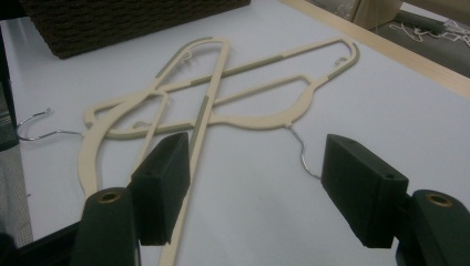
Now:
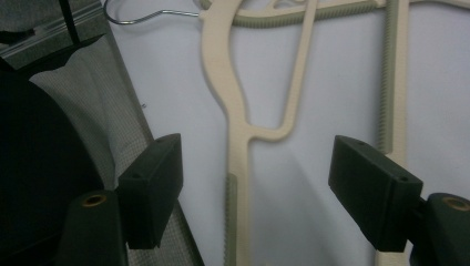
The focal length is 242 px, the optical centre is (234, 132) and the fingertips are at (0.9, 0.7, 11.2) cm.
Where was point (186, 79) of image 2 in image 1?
[64, 175]
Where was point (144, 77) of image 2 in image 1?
[34, 175]
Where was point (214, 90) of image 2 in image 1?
[81, 182]
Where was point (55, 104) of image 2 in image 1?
out of view
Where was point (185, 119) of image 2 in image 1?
[57, 202]
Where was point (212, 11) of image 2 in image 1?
[91, 130]
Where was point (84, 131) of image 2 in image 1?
out of view
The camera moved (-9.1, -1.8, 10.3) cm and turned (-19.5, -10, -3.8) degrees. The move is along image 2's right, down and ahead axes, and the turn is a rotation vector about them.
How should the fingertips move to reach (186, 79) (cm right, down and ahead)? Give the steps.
Same point in image 1: (64, 175)
Lens distortion: small
Corrected for the turn = (64, 175) rotated by (19.5, 10, 3.8) degrees = (121, 82)
Parallax in x = 121 − 186 = -65 px
Pixels from centre = 121 − 234 = -113 px
Depth = (focal length × move right − pixels from centre × move ahead) / parallax = (242 × (-9.1) − (-113) × 10.3) / (-65) = (-2202.2 − (-1163.9)) / (-65) = -1038.3 / (-65) = 16.0 cm
Right of the camera = (x − centre x) × depth / focal length = (186 − 234) × 16.0 / 242 = -3.2 cm
Down from the camera = (y − centre y) × depth / focal length = (79 − 132) × 16.0 / 242 = -3.5 cm
From the fingertips = (right, down, depth) − fingertips = (-3.2, -3.5, 16.0) − (0.9, 0.7, 11.2) = (-4.1, -4.2, 4.8) cm
Between the fingers? no
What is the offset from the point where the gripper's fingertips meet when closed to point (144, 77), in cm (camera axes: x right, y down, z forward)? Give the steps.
Same point in image 1: (34, 175)
Lens distortion: small
Corrected for the turn = (34, 175) rotated by (19.5, 10, 3.8) degrees = (96, 81)
Parallax in x = 96 − 144 = -48 px
Pixels from centre = 96 − 234 = -138 px
Depth = (focal length × move right − pixels from centre × move ahead) / parallax = (242 × (-9.1) − (-138) × 10.3) / (-48) = (-2202.2 − (-1421.4)) / (-48) = -780.8 / (-48) = 16.3 cm
Right of the camera = (x − centre x) × depth / focal length = (144 − 234) × 16.3 / 242 = -6.1 cm
Down from the camera = (y − centre y) × depth / focal length = (77 − 132) × 16.3 / 242 = -3.7 cm
From the fingertips = (right, down, depth) − fingertips = (-6.1, -3.7, 16.3) − (0.9, 0.7, 11.2) = (-7.0, -4.4, 5.1) cm
Between the fingers? no
